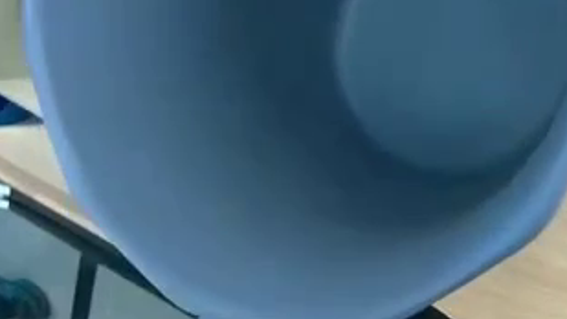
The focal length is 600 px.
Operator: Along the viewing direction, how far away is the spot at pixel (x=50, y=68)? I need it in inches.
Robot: The depth is 3.8 in.
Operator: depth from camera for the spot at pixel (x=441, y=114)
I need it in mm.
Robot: I'd estimate 147 mm.
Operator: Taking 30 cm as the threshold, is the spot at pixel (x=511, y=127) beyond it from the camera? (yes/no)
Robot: no
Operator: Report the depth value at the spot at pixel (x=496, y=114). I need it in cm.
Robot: About 14.1 cm.
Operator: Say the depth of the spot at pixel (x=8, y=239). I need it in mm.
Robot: I'd estimate 544 mm.
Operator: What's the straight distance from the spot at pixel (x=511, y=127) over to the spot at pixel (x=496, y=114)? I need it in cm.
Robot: They're about 0.5 cm apart.
